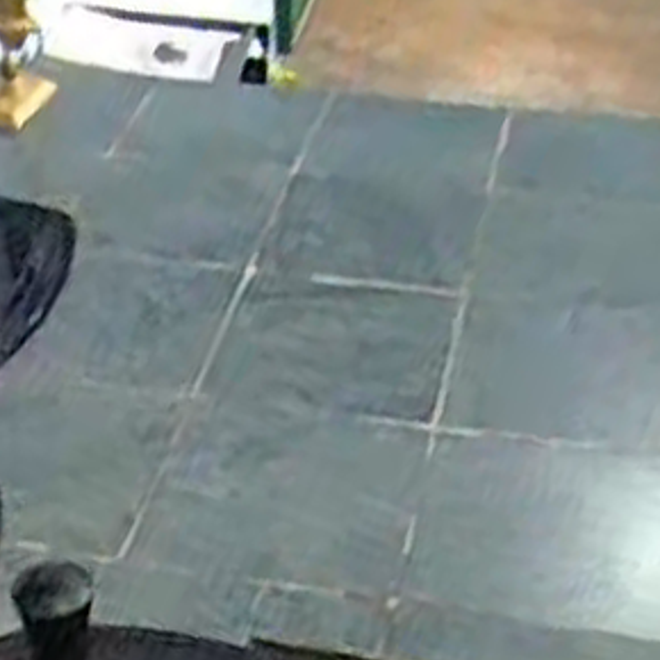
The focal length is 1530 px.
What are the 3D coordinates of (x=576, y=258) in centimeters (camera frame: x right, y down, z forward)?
(19.3, -5.6, 122.3)

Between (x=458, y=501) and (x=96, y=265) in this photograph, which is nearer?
(x=458, y=501)

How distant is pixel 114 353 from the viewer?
3.212 ft

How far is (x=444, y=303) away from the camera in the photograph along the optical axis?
1.047m

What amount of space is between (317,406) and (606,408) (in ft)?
0.651

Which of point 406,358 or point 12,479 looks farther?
point 406,358

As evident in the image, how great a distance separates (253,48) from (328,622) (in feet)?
4.952

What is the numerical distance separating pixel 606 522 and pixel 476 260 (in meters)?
0.389

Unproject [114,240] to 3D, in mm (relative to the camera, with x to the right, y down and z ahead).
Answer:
(-153, -64, 1087)

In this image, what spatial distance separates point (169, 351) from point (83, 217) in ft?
0.652

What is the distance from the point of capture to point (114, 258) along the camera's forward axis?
107.7cm

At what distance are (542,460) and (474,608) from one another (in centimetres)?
13.5

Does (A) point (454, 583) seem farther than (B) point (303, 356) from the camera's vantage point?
No

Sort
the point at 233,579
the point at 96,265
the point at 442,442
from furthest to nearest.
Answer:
the point at 96,265, the point at 442,442, the point at 233,579

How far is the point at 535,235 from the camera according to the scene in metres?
1.220

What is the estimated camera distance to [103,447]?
0.902 metres

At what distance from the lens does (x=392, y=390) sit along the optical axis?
0.969m

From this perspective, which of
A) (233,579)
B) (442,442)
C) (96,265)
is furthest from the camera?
(96,265)

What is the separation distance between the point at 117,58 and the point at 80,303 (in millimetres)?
1167

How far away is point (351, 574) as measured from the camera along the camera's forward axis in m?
0.820

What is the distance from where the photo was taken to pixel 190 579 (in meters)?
0.807

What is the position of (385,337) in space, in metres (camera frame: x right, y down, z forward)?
(0.036, 0.005, 1.008)

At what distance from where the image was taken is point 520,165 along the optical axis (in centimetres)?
120.5
